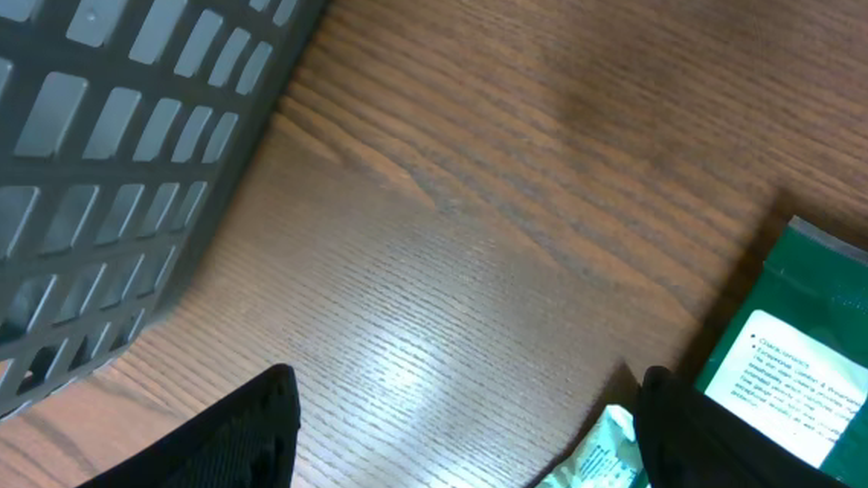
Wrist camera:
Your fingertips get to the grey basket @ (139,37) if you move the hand 0.102 metres left, 0.055 metres up and 0.094 metres forward.
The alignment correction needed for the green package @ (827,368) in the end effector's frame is 0.155 metres right and 0.076 metres down.
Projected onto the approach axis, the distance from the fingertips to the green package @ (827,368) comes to 0.088 metres.
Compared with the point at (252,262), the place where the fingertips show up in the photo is lower.
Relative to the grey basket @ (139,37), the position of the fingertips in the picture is lower.
